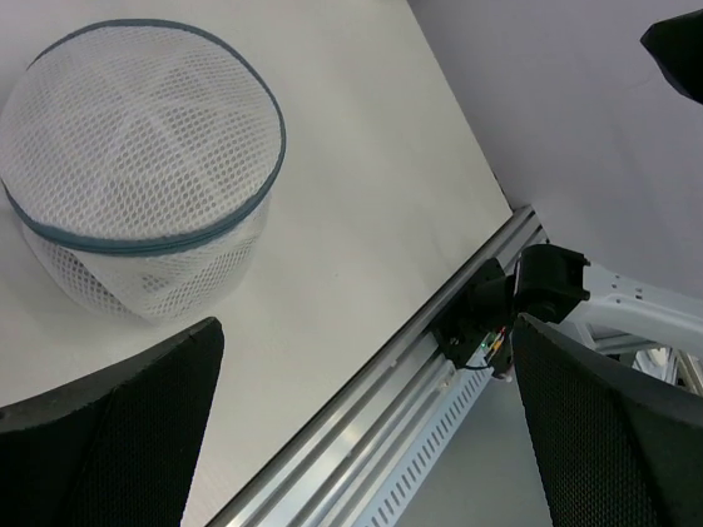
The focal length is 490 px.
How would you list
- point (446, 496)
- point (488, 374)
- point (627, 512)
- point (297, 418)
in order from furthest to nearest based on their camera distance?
1. point (488, 374)
2. point (446, 496)
3. point (297, 418)
4. point (627, 512)

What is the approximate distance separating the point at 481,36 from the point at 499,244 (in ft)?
1.109

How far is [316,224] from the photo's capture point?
1.682 feet

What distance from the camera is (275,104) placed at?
0.314 m

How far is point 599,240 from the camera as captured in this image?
2.691 ft

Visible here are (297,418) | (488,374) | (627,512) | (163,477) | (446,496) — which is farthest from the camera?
(488,374)

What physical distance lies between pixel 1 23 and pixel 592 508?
452 millimetres

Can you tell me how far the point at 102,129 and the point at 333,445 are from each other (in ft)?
1.080

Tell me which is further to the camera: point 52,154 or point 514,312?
point 514,312

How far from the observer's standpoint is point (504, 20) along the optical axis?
2.460ft

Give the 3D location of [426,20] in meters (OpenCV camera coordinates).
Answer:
(0.127, -0.409, 0.816)

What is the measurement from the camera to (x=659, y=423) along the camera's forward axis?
71 mm

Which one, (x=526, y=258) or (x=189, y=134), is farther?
(x=526, y=258)

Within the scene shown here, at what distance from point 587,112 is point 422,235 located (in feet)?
1.161

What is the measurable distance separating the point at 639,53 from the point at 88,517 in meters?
0.815

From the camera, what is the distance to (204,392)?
0.133 meters

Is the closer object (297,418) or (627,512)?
(627,512)

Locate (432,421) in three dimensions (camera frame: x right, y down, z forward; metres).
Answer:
(0.092, 0.178, 0.552)

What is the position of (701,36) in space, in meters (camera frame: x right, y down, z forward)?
(0.226, -0.146, 0.305)

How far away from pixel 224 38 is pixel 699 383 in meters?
1.252

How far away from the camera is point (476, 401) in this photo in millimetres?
617

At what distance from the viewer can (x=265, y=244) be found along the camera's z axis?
0.462m

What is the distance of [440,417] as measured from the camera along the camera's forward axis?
56.1 cm
